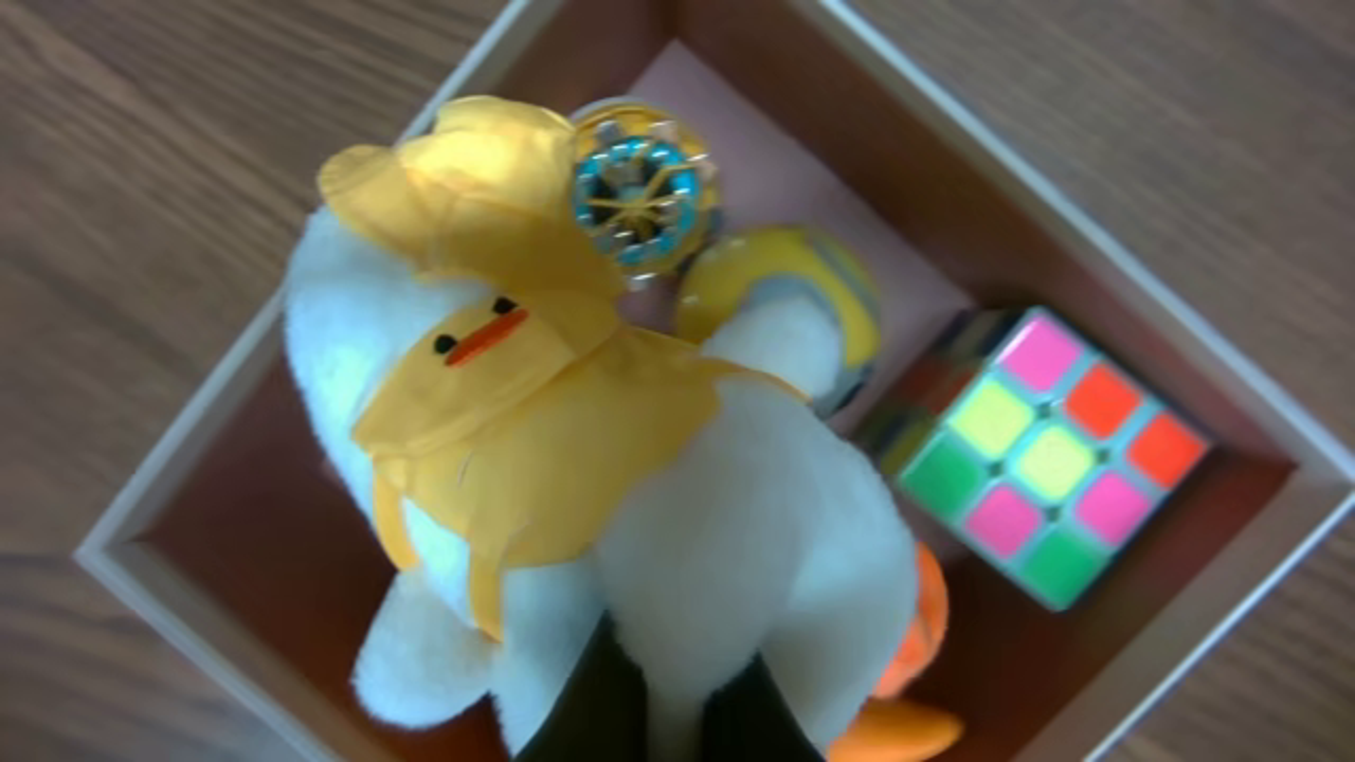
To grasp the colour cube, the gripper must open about 7.2 centimeters.
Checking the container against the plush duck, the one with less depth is the plush duck.
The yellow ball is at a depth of 18.1 centimeters.
